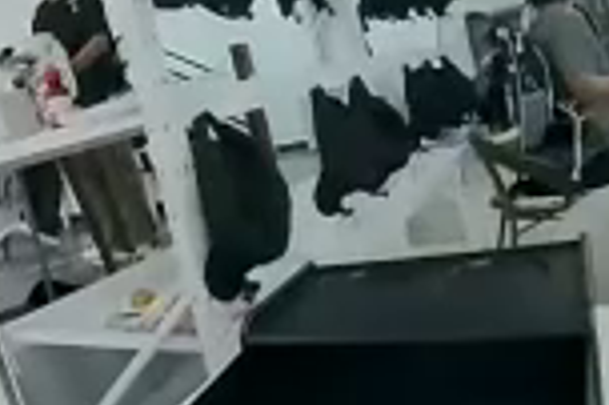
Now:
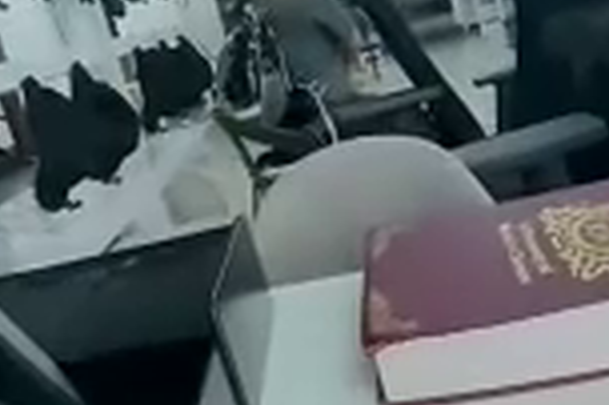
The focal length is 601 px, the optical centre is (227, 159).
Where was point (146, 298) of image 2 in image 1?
[500, 296]
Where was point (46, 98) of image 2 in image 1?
[330, 107]
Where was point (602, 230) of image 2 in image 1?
out of view
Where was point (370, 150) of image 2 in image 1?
out of view
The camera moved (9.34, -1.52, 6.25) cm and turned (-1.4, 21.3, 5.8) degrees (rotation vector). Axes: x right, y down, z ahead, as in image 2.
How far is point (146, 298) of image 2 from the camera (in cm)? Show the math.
In image 1: (500, 296)
Lens distortion: too large to triangulate
Depth by eye ≈ 36.6 cm
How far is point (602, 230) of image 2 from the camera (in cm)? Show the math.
In image 1: out of view, so can't triangulate
Depth by eye ≈ 31.4 cm
